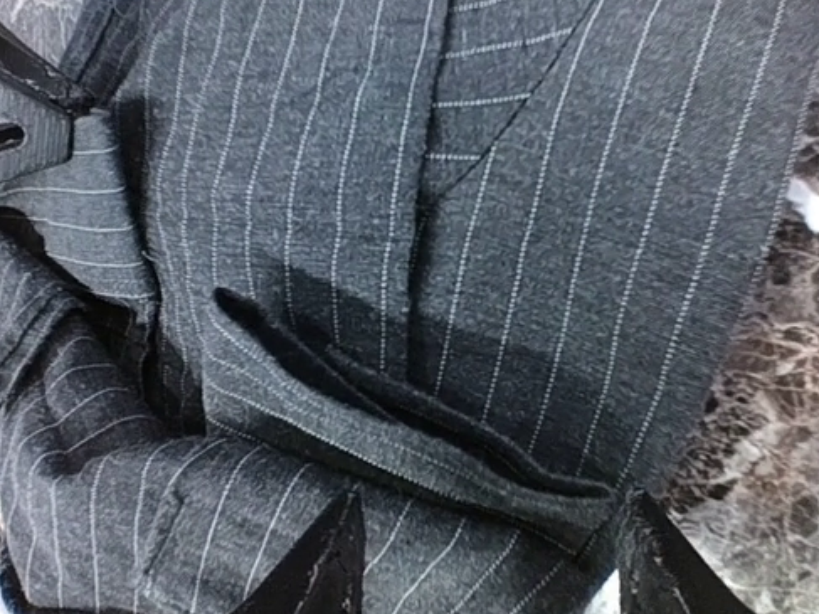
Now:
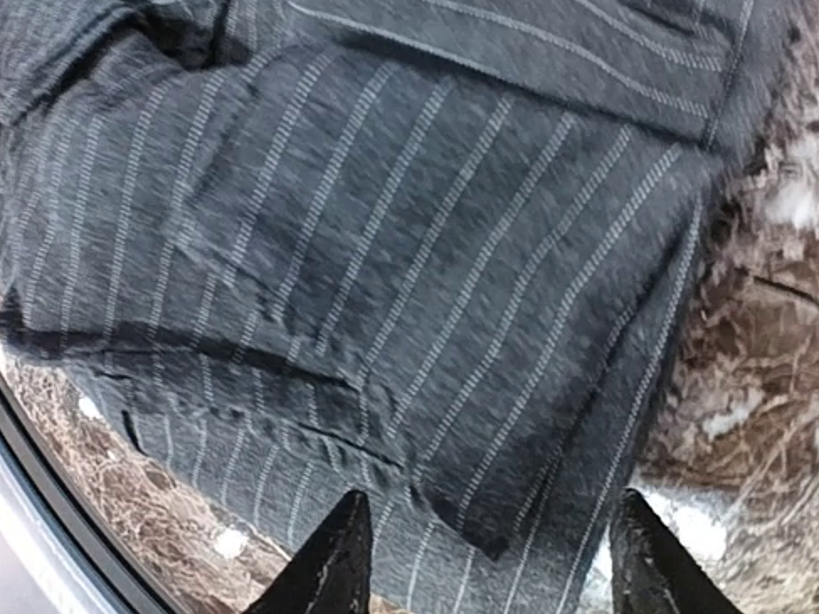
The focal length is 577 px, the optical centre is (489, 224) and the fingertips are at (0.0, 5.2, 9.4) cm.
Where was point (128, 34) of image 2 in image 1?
[71, 334]
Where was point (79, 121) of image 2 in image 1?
[40, 472]
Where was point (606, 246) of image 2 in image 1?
out of view
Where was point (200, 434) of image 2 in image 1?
out of view
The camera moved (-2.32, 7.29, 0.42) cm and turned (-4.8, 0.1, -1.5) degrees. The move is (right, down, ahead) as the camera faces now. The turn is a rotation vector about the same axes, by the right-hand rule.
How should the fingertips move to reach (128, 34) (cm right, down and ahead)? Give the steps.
Match in image 1: (71, 334)
Lens distortion: too large to triangulate
Depth ~ 13.8 cm
Right of the camera ~ -10.4 cm
Down from the camera ~ -5.5 cm
Offset = (right, down, depth) - fingertips = (-10.4, -5.5, 13.8) - (0.0, 5.2, 9.4) = (-10.4, -10.7, 4.4) cm
Would the fingertips close on that exact spot? no
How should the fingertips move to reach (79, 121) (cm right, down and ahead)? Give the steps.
Match in image 1: (40, 472)
Lens distortion: too large to triangulate
Depth ~ 10.5 cm
Right of the camera ~ -9.2 cm
Down from the camera ~ -2.3 cm
Offset = (right, down, depth) - fingertips = (-9.2, -2.3, 10.5) - (0.0, 5.2, 9.4) = (-9.2, -7.5, 1.1) cm
Would the fingertips close on that exact spot? no
